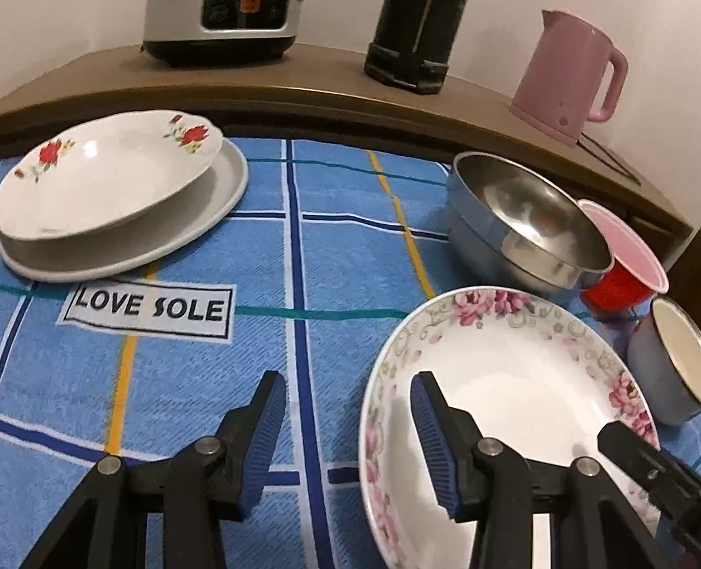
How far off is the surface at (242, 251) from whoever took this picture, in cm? 18.8 cm
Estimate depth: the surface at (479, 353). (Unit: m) 0.164 m
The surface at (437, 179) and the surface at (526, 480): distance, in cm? 28.9 cm
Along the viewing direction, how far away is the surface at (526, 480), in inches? 2.4 in
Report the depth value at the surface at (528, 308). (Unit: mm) 173 mm
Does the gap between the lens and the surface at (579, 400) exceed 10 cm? Yes
